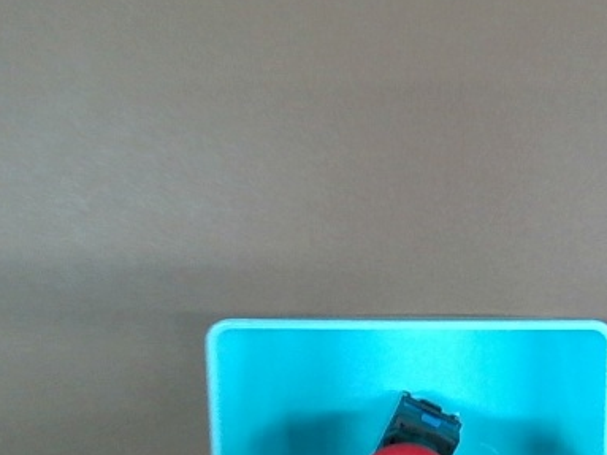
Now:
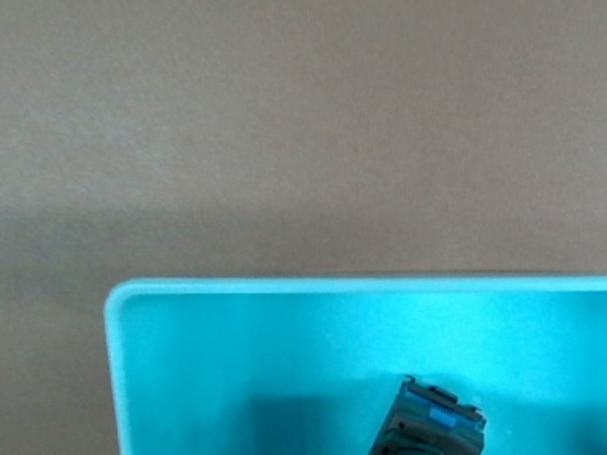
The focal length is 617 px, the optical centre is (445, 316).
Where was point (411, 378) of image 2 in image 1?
[407, 393]
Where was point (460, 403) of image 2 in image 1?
[443, 412]
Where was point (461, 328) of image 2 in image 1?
[443, 357]
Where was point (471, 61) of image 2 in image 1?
[451, 166]
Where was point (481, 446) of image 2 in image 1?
[457, 440]
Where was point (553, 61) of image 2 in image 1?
[509, 167]
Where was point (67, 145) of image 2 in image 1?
[160, 221]
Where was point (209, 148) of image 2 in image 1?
[263, 225]
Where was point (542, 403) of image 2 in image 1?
[503, 414]
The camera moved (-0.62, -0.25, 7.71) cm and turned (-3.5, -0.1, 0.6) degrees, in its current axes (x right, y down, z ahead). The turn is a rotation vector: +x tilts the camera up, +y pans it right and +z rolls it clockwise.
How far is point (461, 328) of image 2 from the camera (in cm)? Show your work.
Match in image 1: (443, 357)
Lens distortion: small
With the camera's turn undone = (443, 357) rotated by (3.5, 0.1, -0.6) degrees = (444, 319)
Disparity in x = 444 - 461 = -17 px
Pixels from centre = 444 - 445 = -1 px
Depth = (focal length * move right - pixels from centre * move ahead) / disparity = (617 * (-0.62) - (-1) * 7.71) / (-17) = (-382.54 - (-7.71)) / (-17) = -374.83 / (-17) = 22.0 cm
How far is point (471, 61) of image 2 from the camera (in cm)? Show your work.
Match in image 1: (451, 166)
Lens distortion: small
With the camera's turn undone = (451, 166) rotated by (3.5, 0.1, -0.6) degrees = (450, 125)
Disparity in y = 125 - 61 = 64 px
Pixels from centre = 125 - 316 = -191 px
Depth = (focal length * move down - pixels from centre * move ahead) / disparity = (617 * (-0.25) - (-191) * 7.71) / 64 = (-154.25 - (-1472.61)) / 64 = 1318.36 / 64 = 20.6 cm
